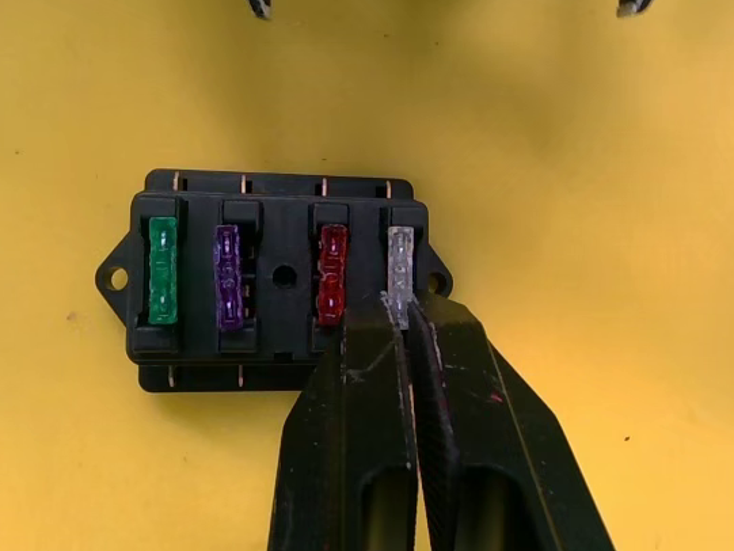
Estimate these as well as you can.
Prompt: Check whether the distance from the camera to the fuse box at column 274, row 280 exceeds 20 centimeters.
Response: Nope

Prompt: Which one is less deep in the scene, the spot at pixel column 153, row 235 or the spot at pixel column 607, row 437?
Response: The nearer one is the spot at pixel column 153, row 235.

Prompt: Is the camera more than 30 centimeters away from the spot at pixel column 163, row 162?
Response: Nope

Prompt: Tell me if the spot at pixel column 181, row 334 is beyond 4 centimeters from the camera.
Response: Yep

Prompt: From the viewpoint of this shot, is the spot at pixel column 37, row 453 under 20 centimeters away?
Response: Yep

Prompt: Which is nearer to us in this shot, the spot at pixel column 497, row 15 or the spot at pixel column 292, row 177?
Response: Going with the spot at pixel column 292, row 177.

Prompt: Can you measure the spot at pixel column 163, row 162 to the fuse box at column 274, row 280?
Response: It's about 4.4 centimeters.

